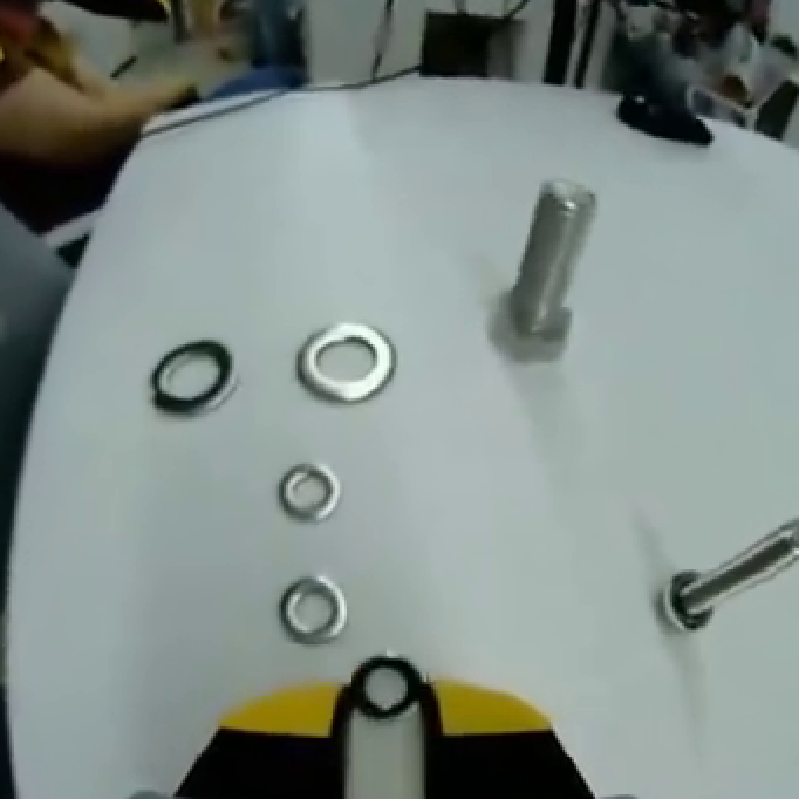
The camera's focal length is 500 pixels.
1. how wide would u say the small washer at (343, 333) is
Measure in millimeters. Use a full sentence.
The real width of the small washer at (343, 333) is roughly 35 millimeters.
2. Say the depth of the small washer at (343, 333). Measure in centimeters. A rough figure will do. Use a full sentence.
Looking through the camera, the small washer at (343, 333) is about 19 centimeters away.
